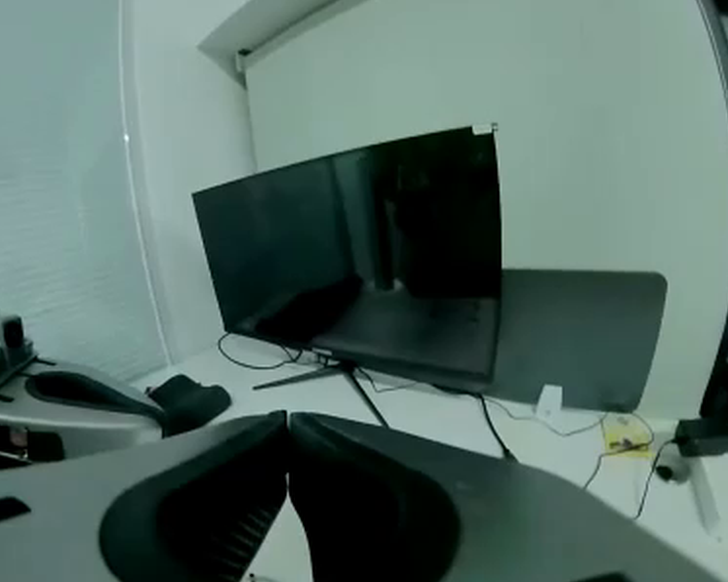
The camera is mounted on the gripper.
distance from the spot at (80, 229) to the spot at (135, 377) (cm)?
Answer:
About 47.7 cm.
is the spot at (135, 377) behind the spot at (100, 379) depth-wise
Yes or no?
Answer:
Yes.
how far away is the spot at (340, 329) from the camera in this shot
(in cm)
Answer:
About 57.0 cm.
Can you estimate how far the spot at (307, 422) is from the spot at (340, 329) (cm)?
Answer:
About 46.7 cm.
